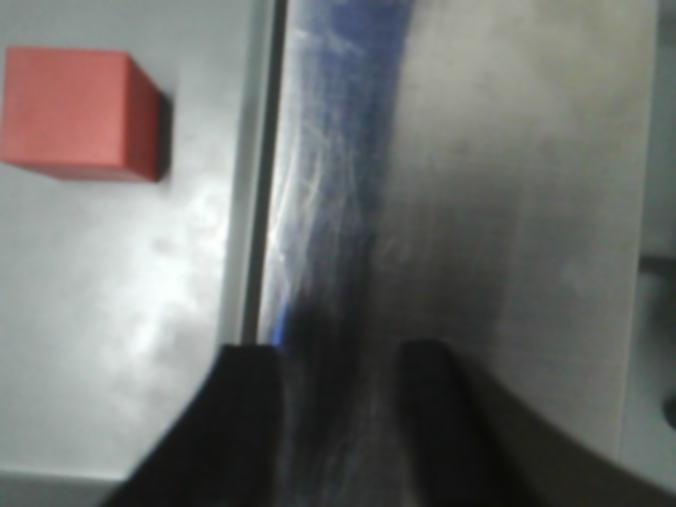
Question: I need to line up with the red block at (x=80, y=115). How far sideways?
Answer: left 6.9cm

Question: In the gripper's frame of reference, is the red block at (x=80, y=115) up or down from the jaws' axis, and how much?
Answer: up 5.0cm

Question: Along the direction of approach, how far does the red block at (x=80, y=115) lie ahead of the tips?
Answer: 4.5cm

